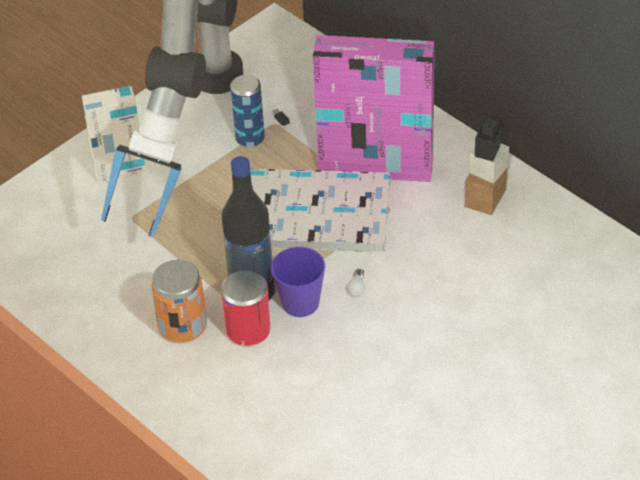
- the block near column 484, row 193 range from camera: 3.29 meters
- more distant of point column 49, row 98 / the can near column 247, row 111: point column 49, row 98
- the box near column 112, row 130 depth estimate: 3.33 meters
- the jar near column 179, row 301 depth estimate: 3.08 meters
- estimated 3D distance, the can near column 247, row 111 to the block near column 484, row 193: 0.44 meters
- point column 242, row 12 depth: 4.65 meters
